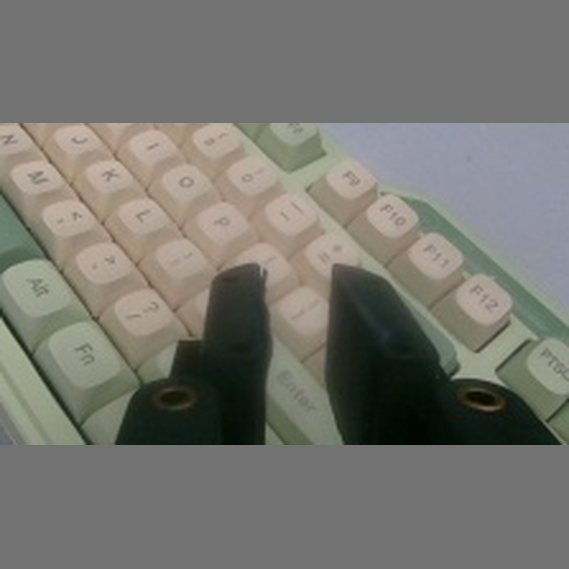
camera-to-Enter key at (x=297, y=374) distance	5.6 inches
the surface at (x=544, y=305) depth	7.2 inches
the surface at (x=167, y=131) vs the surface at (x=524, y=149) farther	The surface at (x=524, y=149)
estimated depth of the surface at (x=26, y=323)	5.3 inches
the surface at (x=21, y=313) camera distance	5.3 inches
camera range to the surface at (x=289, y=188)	7.4 inches
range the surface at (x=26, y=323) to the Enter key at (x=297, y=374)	2.7 inches
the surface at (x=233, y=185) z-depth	6.9 inches
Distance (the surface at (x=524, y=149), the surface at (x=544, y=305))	5.8 inches
